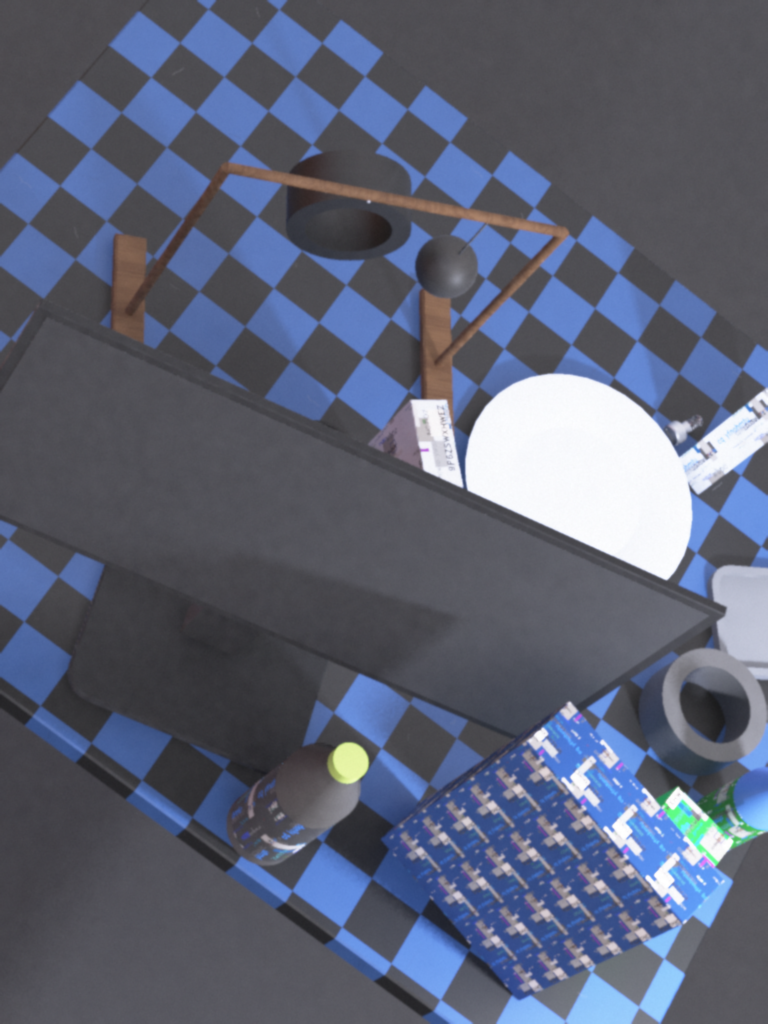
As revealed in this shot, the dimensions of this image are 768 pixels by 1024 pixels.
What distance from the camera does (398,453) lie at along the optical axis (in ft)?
7.35

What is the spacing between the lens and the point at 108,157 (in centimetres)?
239.2

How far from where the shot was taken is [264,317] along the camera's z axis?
239.3cm

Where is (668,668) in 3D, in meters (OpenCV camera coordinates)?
(0.267, 0.147, 2.367)

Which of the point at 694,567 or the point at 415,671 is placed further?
the point at 694,567

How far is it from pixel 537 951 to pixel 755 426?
560 millimetres

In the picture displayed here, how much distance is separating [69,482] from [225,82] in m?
0.62

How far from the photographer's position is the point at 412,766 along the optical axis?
2278 mm

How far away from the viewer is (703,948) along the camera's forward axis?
327.7 centimetres

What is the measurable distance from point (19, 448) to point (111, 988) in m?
1.15

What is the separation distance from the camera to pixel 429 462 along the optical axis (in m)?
2.20

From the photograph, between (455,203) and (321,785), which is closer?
(321,785)

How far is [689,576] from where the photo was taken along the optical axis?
247.1 cm

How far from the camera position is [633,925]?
2026mm

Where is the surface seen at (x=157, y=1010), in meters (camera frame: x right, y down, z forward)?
(-0.266, 0.586, 2.967)

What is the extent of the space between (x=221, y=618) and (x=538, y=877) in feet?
1.16

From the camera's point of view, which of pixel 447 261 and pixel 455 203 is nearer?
pixel 447 261
